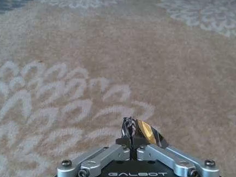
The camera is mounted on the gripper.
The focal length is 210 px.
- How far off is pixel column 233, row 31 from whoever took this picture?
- Estimated at 594 millimetres.
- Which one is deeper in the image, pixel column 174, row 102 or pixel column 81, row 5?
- The farther one is pixel column 81, row 5.
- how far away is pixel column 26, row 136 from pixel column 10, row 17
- Close to 402 millimetres.
